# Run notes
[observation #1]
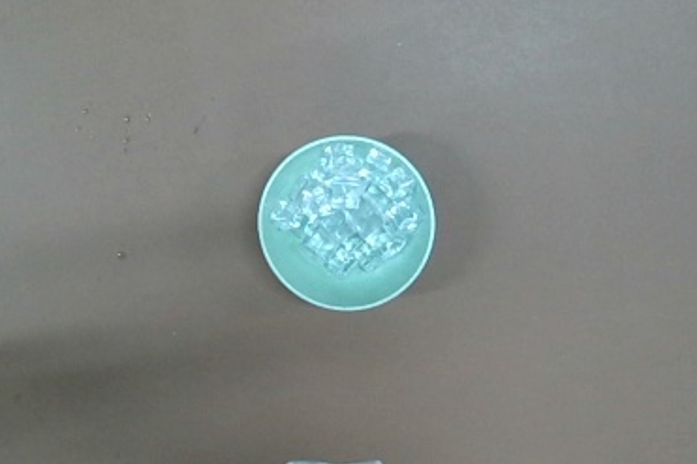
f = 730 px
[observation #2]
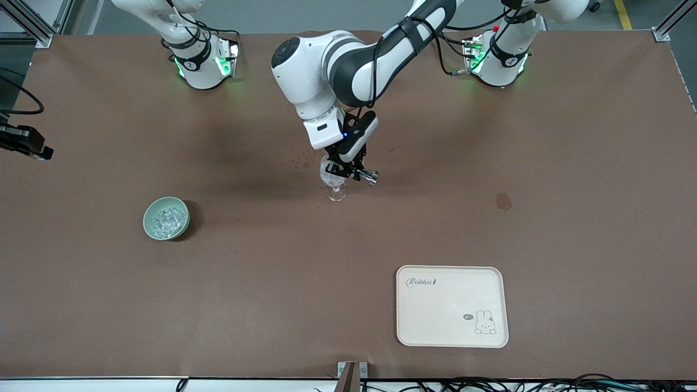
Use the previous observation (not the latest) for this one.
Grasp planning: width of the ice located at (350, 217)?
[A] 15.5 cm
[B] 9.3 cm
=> B
